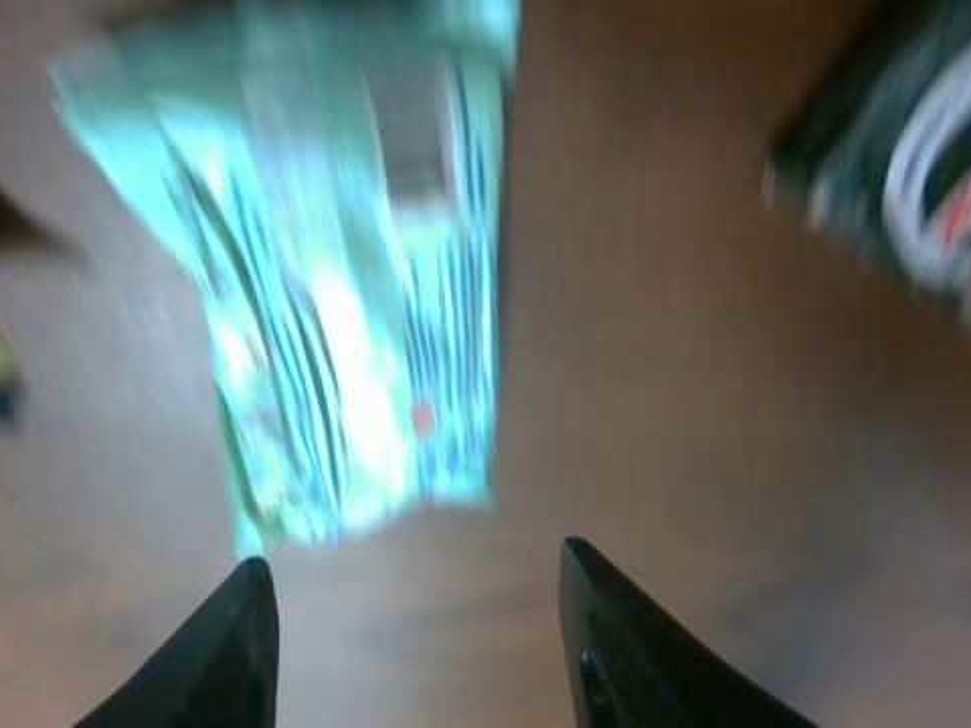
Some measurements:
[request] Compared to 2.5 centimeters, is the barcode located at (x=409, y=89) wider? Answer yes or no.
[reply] No.
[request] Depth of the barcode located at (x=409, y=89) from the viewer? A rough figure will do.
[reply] 12 centimeters.
